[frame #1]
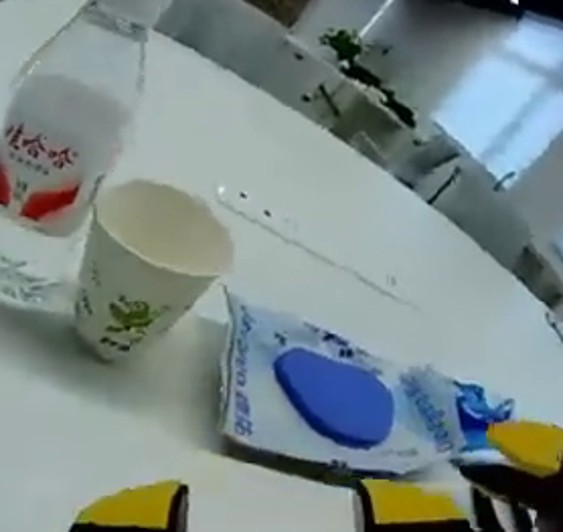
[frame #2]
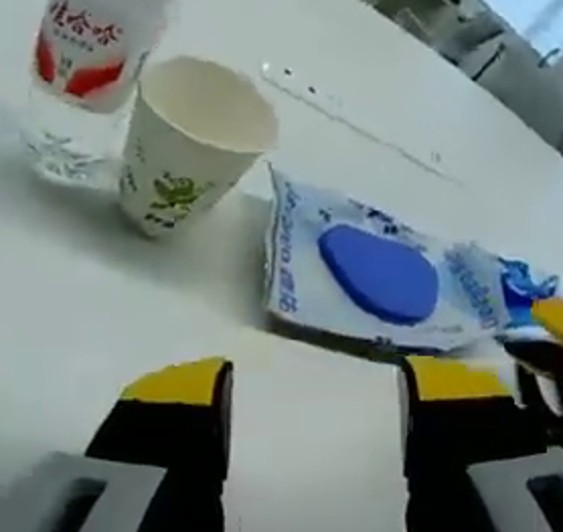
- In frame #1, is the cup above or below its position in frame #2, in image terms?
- below
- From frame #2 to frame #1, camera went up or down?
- up
